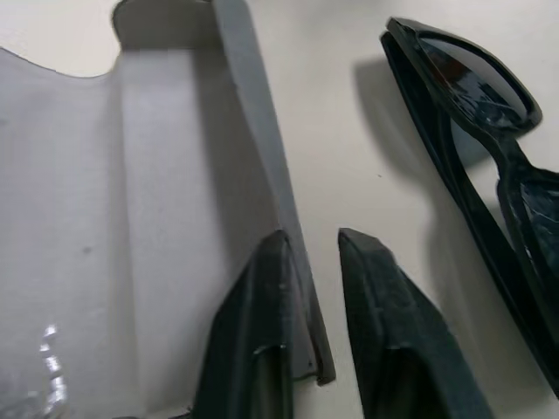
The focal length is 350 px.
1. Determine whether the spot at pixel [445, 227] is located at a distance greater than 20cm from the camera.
No.
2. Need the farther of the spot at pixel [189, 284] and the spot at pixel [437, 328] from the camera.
The spot at pixel [189, 284].
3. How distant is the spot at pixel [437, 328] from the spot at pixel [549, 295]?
Around 5.3cm.
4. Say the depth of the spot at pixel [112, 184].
Around 12.1cm.
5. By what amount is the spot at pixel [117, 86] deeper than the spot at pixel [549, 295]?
Around 5.3cm.
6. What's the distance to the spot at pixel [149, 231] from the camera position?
Around 11.3cm.
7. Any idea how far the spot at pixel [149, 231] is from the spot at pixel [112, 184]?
Around 2.4cm.
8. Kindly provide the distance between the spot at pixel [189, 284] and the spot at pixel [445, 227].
Around 9.1cm.
